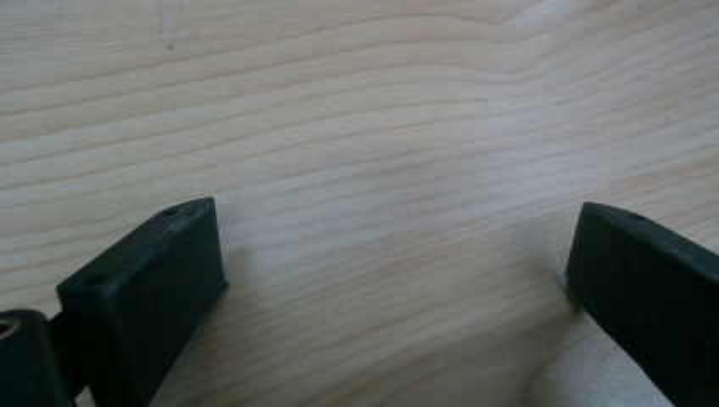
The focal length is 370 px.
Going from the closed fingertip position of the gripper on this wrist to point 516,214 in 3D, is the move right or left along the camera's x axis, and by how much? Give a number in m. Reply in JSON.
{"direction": "right", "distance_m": 0.036}

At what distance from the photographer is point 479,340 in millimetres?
92

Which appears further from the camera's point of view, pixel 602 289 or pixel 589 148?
pixel 589 148

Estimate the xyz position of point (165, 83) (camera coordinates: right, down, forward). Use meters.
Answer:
(-0.067, -0.041, 0.126)

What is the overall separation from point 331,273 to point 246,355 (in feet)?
0.095

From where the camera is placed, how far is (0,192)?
0.108 meters

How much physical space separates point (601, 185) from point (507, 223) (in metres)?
0.033

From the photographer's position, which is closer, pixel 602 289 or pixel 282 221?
pixel 602 289

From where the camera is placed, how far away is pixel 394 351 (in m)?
0.091

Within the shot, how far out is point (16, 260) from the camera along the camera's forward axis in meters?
0.100

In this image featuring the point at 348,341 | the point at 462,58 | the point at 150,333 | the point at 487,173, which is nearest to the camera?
the point at 150,333

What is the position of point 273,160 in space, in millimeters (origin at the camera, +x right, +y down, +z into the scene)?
(-27, -14, 114)

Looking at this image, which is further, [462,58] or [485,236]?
[462,58]

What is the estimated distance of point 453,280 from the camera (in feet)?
0.323

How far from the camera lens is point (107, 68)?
0.128 meters

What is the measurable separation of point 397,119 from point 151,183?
79 mm

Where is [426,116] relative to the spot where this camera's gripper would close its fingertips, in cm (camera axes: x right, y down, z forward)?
(1.2, -3.6, 0.8)

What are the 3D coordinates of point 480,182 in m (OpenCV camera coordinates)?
(0.037, -0.007, 0.111)

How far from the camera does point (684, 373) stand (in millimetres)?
61

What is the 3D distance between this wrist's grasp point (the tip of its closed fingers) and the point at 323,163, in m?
0.029

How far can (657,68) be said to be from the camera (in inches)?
5.15

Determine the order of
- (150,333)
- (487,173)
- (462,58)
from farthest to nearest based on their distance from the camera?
(462,58), (487,173), (150,333)

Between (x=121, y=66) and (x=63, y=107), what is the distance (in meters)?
0.023

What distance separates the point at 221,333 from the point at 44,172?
0.077m

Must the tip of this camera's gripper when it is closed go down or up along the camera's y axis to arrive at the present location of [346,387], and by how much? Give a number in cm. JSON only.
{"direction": "down", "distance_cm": 3.6}

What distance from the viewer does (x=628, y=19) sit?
14.1cm

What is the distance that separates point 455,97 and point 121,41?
4.83 inches
